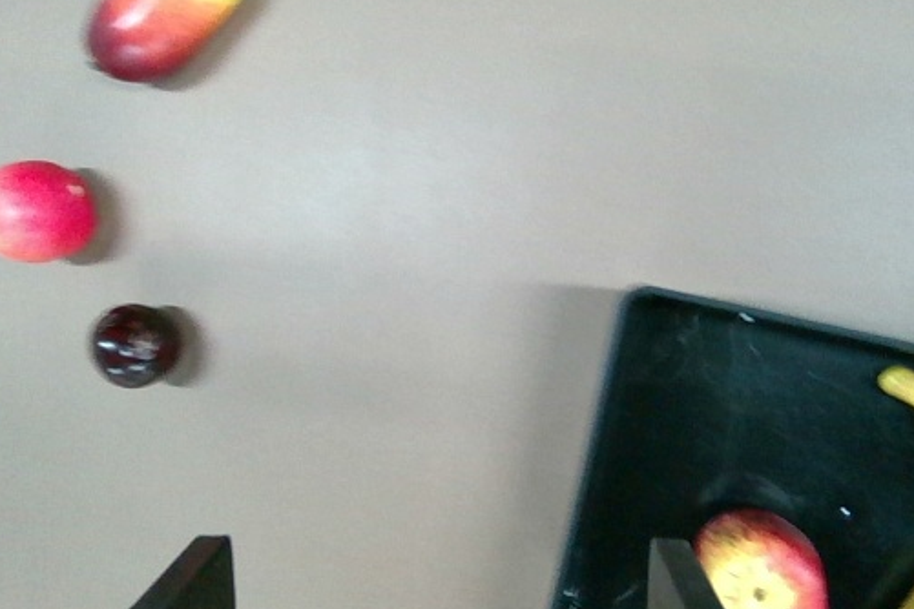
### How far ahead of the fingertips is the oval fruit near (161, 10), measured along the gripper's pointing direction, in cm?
I'd say 32.0 cm.

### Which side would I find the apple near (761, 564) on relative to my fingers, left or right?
Going by the photo, right.

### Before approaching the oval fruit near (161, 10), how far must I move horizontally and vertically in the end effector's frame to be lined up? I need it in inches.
Go 8.1 in to the left and 9.2 in up.

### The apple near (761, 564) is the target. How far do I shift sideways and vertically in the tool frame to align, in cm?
In the gripper frame, pointing the fingers straight at the apple near (761, 564) calls for a shift of 16.4 cm to the right and 10.0 cm down.

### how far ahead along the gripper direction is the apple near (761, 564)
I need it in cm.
The apple near (761, 564): 22.0 cm.

